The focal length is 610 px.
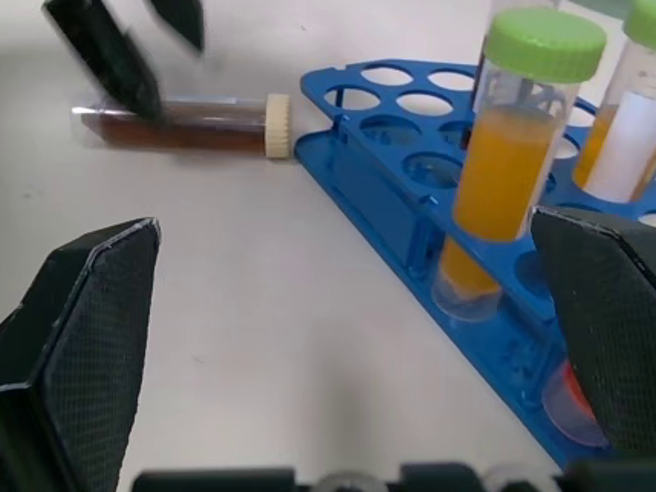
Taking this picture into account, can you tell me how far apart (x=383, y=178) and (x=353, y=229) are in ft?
0.107

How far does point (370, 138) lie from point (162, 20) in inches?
4.95

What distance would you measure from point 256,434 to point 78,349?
0.458 ft

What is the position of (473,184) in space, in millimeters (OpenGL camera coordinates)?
(50, 22, -214)

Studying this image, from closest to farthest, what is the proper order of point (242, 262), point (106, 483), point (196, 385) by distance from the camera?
point (106, 483)
point (196, 385)
point (242, 262)

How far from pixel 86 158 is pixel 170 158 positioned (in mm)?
43

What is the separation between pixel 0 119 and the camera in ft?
1.083

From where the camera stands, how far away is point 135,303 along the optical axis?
90 mm

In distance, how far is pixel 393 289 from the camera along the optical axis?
0.843 feet

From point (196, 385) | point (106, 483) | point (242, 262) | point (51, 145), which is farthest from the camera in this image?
point (51, 145)

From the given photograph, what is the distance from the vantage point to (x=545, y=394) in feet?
0.678

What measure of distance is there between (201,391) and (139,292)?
125 millimetres

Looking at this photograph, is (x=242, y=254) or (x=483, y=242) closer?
(x=483, y=242)

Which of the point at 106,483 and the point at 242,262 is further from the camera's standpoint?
the point at 242,262

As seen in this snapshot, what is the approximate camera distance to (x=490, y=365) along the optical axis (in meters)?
0.224

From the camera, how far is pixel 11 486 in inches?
2.42

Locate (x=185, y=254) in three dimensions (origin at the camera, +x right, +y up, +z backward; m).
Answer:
(-0.061, -0.003, -0.261)

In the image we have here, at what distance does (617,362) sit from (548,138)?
0.423 feet

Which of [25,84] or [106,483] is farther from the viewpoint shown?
[25,84]

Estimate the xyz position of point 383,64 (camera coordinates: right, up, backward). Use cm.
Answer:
(3.0, 9.8, -32.7)

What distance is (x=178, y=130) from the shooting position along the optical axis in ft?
1.009

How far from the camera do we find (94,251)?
7.9 cm

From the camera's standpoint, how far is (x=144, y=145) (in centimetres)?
31.5
